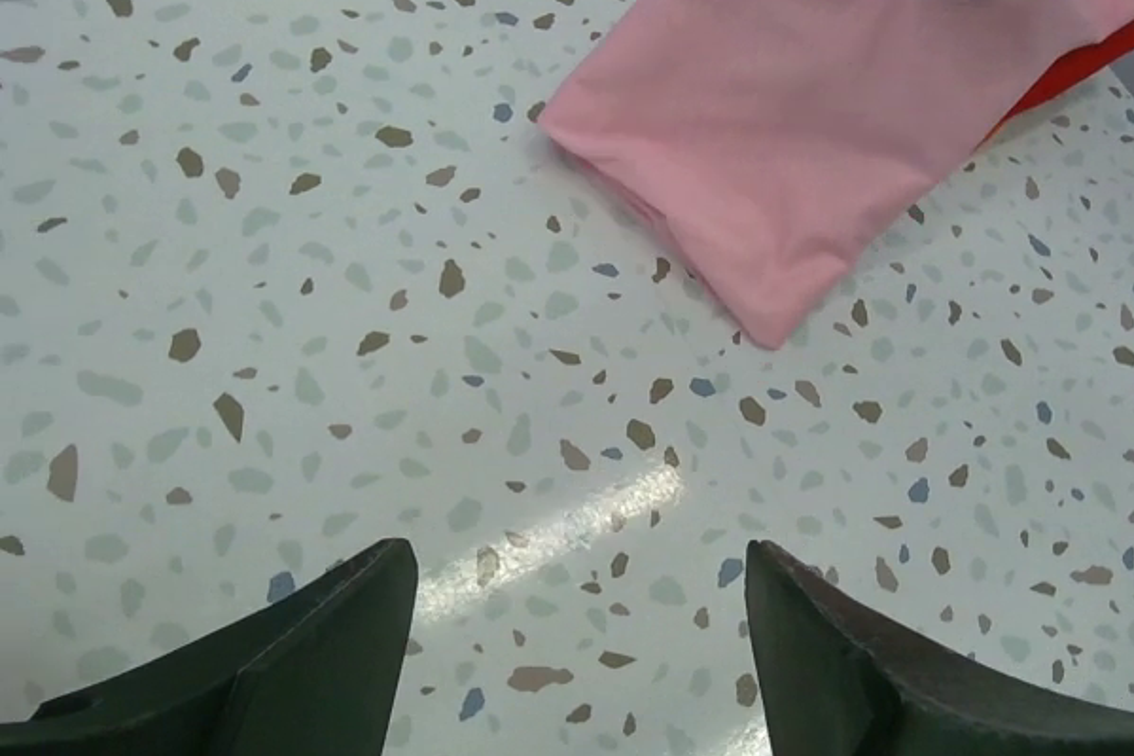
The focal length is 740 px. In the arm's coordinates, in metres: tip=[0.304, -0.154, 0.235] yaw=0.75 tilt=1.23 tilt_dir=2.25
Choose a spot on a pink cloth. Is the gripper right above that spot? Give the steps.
Pink cloth: pixel (767, 112)
Spot straight below the gripper: (501, 655)
Offset right in the image ≈ 0.128 m
Offset up in the image ≈ 0.288 m
Image right, in the arm's axes = (cos(yaw), sin(yaw)) = (cos(0.75), sin(0.75)) = (0.732, 0.682)
Image up, in the arm's axes = (-sin(yaw), cos(yaw)) = (-0.682, 0.732)
Move = offset right · image right + offset up · image up = 0.128 · (0.732, 0.682) + 0.288 · (-0.682, 0.732) = (-0.103, 0.298) m
Goal = tip + move = (0.304, -0.154) + (-0.103, 0.298) = (0.201, 0.144) m
Length of the move = √((-0.103)² + 0.298²) = 0.315 m
Lined up (within 0.02 m)? 0.315 ≥ 0.02, so no
